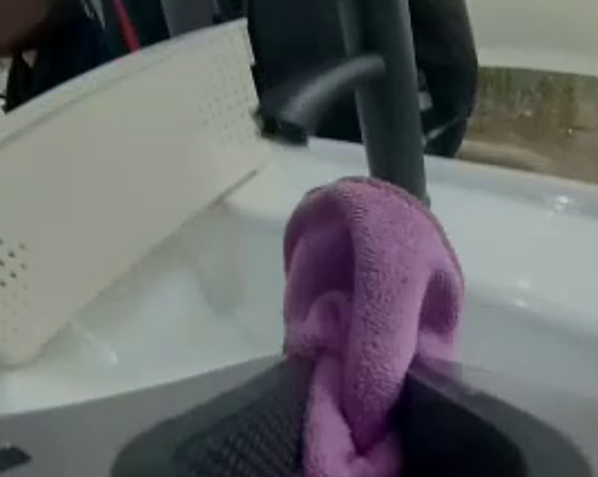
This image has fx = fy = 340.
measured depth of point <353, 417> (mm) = 97
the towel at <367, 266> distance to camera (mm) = 97
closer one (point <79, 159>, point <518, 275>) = point <518, 275>
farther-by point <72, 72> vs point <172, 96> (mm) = 438
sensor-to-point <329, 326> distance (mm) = 106
